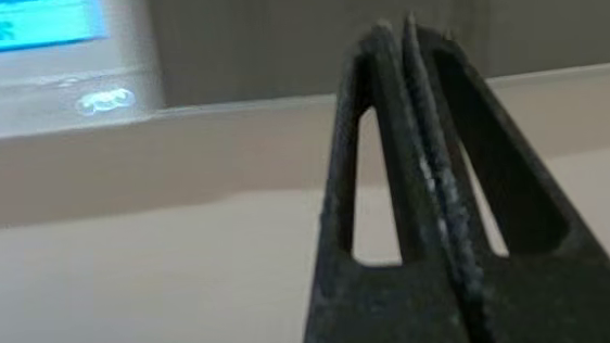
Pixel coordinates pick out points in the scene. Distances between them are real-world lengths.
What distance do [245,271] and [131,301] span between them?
0.041 meters

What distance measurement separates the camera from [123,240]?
231 millimetres

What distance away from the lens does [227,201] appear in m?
0.226

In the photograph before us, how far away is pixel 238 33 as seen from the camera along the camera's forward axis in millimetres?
173

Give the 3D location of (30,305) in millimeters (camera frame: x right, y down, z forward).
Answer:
(-93, 45, 244)

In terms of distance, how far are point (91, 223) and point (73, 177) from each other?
0.019 metres

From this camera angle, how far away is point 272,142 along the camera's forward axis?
0.703 feet

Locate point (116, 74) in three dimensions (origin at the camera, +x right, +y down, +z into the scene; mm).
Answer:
(-47, -25, 175)

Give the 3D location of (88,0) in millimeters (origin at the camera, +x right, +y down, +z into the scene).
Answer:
(-51, -40, 162)

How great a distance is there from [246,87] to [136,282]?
0.315 feet

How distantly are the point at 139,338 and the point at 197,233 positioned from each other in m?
0.054

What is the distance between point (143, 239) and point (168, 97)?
0.224 ft

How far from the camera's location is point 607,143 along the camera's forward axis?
0.757 ft

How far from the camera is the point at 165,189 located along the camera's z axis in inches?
8.68

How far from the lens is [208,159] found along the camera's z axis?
0.706ft

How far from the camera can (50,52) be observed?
0.169 metres

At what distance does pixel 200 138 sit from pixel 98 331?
0.297 feet

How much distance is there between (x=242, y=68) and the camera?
0.178m
